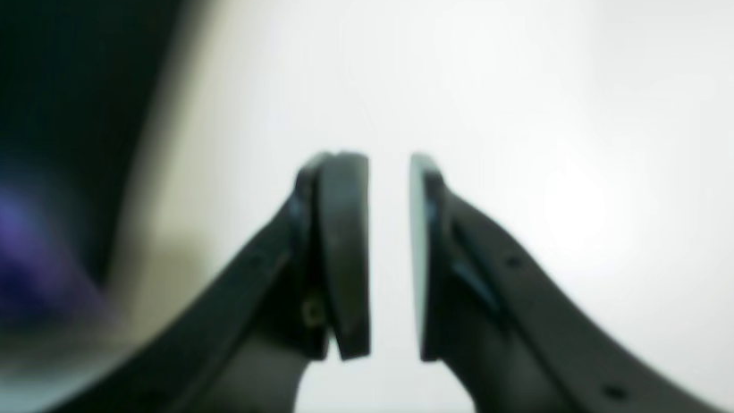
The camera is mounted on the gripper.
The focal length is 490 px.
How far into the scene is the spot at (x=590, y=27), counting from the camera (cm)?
Roughly 23.0cm.

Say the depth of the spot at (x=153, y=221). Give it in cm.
Roughly 20.6cm.

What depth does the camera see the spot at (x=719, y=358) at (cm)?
Roughly 21.7cm.

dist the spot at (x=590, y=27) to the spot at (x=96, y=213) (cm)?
Roughly 23.3cm.

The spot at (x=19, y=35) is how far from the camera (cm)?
Roughly 20.4cm.

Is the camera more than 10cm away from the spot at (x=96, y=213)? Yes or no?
Yes.

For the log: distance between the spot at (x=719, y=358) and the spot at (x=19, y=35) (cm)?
Roughly 33.3cm.

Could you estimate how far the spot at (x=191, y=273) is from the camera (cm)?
Roughly 20.6cm.

